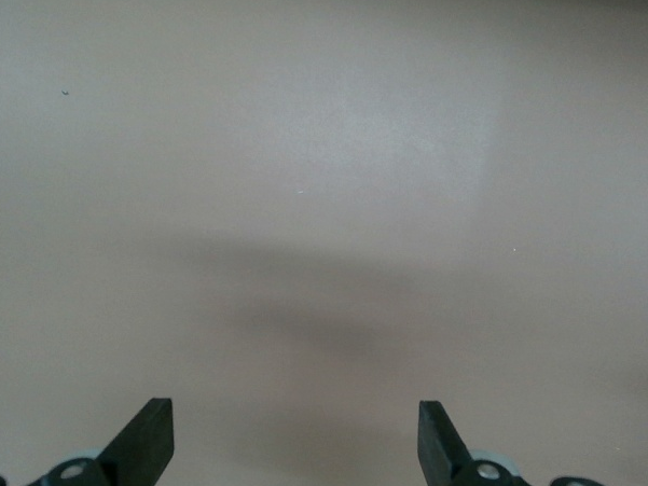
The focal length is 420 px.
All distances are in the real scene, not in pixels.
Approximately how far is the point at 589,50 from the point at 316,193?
0.35 m

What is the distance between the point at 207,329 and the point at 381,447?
0.28 metres

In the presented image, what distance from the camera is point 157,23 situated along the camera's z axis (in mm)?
490

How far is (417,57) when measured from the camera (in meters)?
0.49

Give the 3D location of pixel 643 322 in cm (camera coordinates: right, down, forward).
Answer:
(40.3, 10.1, 52.2)

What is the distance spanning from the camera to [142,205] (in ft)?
1.71

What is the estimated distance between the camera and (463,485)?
9.9 cm

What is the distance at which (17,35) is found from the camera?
1.632ft

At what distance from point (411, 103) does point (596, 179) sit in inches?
9.47

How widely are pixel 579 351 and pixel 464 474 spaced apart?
523 millimetres

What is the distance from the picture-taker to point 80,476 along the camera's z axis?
100 millimetres

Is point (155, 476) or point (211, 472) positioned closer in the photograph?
point (155, 476)

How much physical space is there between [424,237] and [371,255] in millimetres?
69

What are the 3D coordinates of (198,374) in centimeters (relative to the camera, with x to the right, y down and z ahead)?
(-16.7, 17.6, 55.3)

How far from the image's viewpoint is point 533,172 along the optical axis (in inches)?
19.69

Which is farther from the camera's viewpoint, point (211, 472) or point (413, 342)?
point (211, 472)

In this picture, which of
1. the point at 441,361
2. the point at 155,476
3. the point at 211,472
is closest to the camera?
the point at 155,476

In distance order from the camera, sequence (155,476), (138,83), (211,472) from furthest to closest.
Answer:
(211,472) > (138,83) > (155,476)

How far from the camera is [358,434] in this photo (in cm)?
55.8

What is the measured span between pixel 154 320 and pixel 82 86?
0.30m

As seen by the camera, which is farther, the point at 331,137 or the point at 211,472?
the point at 211,472

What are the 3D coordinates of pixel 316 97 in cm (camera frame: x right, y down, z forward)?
(-0.9, -17.2, 49.6)

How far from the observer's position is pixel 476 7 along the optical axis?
476 millimetres
